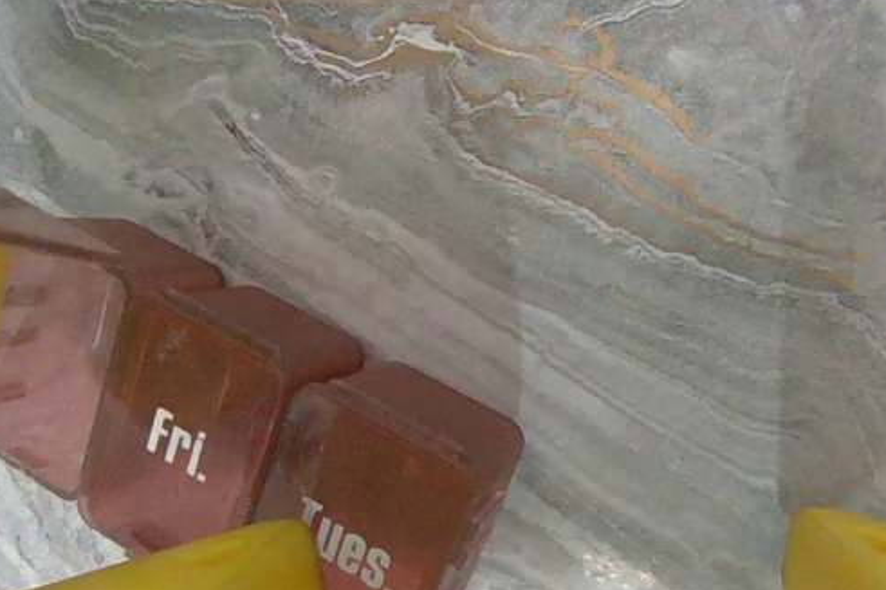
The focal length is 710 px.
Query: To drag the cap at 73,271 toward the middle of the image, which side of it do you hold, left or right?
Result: right
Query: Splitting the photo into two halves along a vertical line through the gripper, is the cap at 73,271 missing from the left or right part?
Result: right
